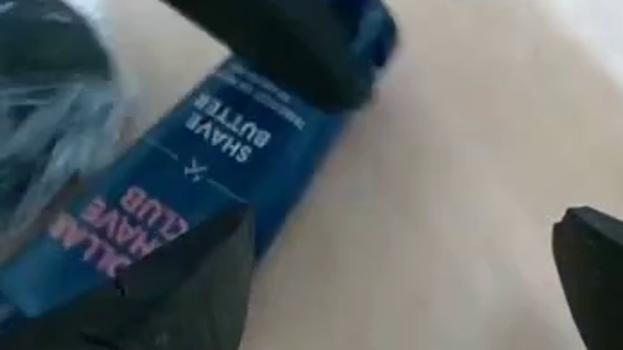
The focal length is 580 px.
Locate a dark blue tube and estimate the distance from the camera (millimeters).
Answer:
(191, 189), 115 millimeters

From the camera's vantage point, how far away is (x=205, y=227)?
9.6cm

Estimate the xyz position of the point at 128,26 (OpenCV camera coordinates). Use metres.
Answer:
(-0.051, -0.042, 0.165)

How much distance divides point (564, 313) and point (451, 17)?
0.09 meters

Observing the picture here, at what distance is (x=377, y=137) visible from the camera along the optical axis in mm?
141

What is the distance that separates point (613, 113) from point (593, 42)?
2.8cm

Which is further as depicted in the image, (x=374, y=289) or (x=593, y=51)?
(x=593, y=51)

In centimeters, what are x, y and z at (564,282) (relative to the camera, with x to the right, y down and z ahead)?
(4.5, 1.9, 10.2)

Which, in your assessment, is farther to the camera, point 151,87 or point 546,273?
point 151,87

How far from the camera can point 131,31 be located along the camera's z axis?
163 millimetres

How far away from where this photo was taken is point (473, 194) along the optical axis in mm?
131

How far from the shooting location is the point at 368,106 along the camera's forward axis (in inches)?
5.79

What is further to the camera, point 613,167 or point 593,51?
point 593,51

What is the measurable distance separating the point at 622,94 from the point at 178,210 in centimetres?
11.7

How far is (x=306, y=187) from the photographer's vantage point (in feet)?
0.42

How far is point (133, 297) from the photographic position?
7.3 cm

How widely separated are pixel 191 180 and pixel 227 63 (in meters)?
0.03

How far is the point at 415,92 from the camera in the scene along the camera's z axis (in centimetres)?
15.0
